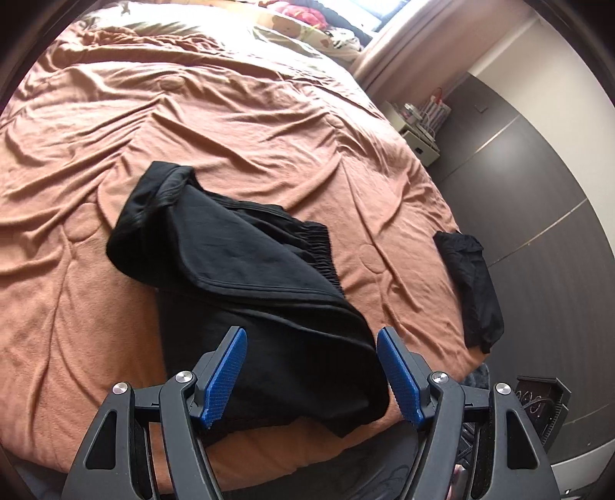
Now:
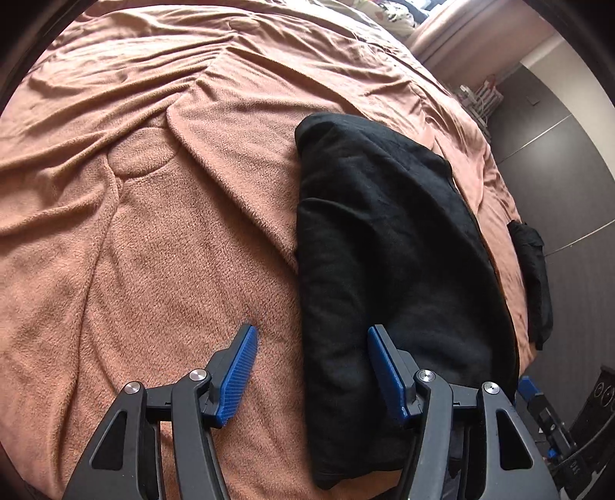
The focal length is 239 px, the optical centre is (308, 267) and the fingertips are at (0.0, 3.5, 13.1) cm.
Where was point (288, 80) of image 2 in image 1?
[191, 142]
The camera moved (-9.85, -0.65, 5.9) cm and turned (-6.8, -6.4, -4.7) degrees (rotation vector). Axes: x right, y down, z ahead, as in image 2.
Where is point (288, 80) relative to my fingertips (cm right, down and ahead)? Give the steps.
Same point in image 1: (191, 142)
Lens distortion: too large to triangulate
Depth by eye ≈ 21.4 cm
Right of the camera ≈ -2.3 cm
Down from the camera ≈ -21.8 cm
From the fingertips = (right, down, depth) - fingertips = (-2.3, -21.8, 21.4) - (0.0, 3.5, 13.1) = (-2.3, -25.3, 8.3) cm
Would the fingertips close on that exact spot? no
